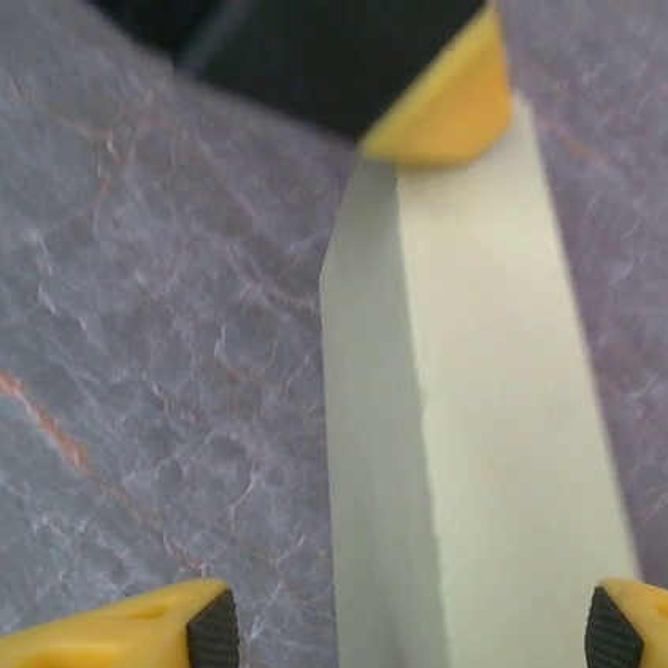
Query: By how much should the gripper move forward to bring its tips level with the paper box seen at x=483, y=476 (metres)? Digits only.
Result: 0.032
Query: What is the two-direction offset between the gripper axis and the paper box seen at x=483, y=476 (metres)? Digits only. Count right and up as positive.
Result: [0.014, 0.002]
